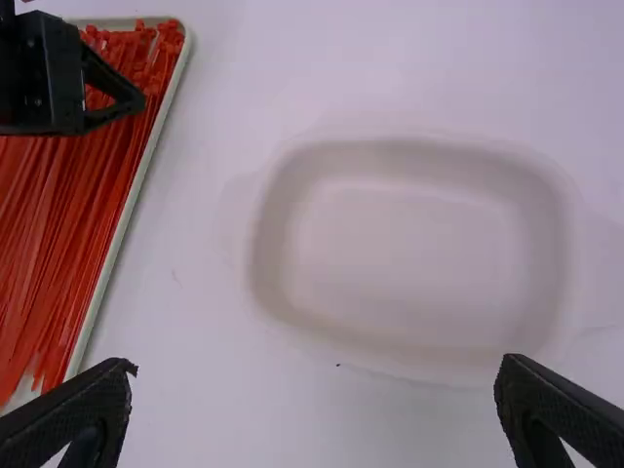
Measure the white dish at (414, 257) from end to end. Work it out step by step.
Physical span ~ 18.6 cm
Endpoints: (248, 244), (574, 273)
Span in the image = sqrt((574 - 248)**2 + (273 - 244)**2) = 327 px
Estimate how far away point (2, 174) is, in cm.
35.9
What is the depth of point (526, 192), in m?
0.233
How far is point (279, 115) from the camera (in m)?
0.319
